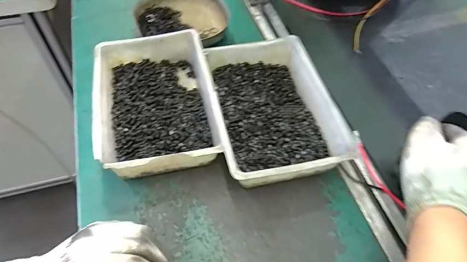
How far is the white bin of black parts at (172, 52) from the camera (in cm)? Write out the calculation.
Edges: (157, 35), (157, 174)
True size ≈ 17.8 cm
Apparent size = 174 - 35 = 139 px
Focal length ≈ 320 px
Distance from the camera = focal length × true size / apparent size = 320 × 17.8 / 139 = 41.0 cm
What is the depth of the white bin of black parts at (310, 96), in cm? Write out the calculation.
Edges: (263, 41), (291, 179)
True size ≈ 17.8 cm
Apparent size = √((291 - 263)² + (179 - 41)²) = 141 px
Distance from the camera = focal length × true size / apparent size = 320 × 17.8 / 141 = 40.4 cm
